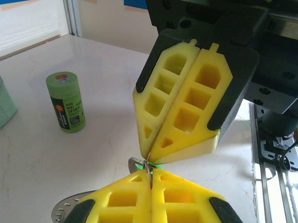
Left or right: where is the green labelled cylinder at x=66, y=102 relative to the jaws?
Left
What's the approach-axis offset to the green labelled cylinder at x=66, y=102 from the fingertips?
211 millimetres
